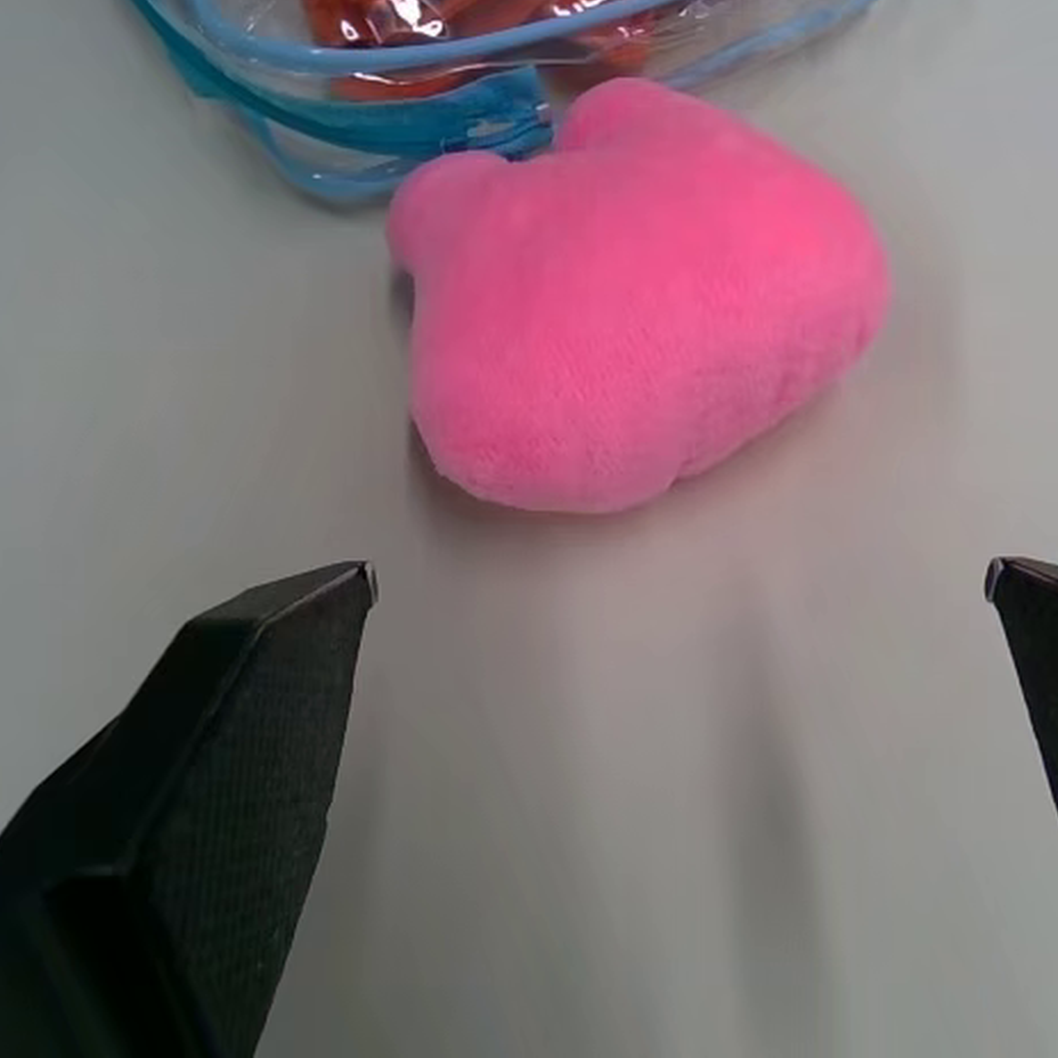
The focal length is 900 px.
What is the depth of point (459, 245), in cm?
17.0
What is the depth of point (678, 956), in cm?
16.1
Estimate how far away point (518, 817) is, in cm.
17.1
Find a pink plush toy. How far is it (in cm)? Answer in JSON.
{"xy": [639, 293], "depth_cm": 15.5}
